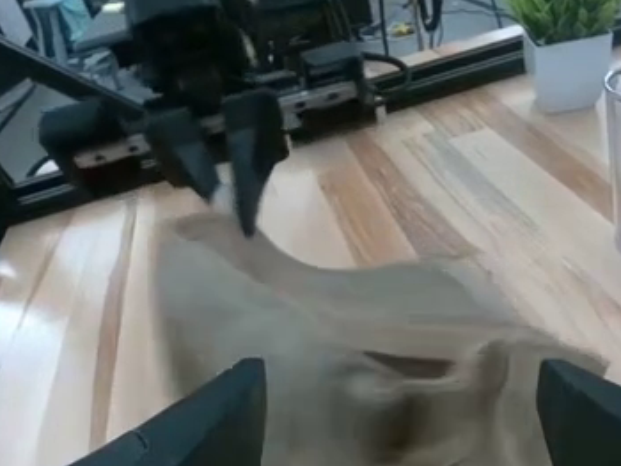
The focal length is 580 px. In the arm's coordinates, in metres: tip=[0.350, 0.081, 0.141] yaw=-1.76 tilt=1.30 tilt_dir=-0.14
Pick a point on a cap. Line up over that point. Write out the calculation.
Cap: at (382, 383)
Spot straight below the gripper: below the image
Error right in the image ≈ -0.015 m
Error up in the image ≈ 0.094 m
Image right, in the arm's axes = (cos(yaw), sin(yaw)) = (cos(-1.76), sin(-1.76)) = (-0.188, -0.982)
Image up, in the arm's axes = (-sin(yaw), cos(yaw)) = (0.982, -0.188)
Move = error right × image right + error up × image up = -0.015 × (-0.188, -0.982) + 0.094 × (0.982, -0.188) = (0.095, -0.003) m
New position = tip + move = (0.350, 0.081) + (0.095, -0.003) = (0.445, 0.078) m
Length of the move = √(0.095² + (-0.003)²) = 0.095 m
Lined up before the move (within 0.02 m)? 0.095 ≥ 0.02, so no
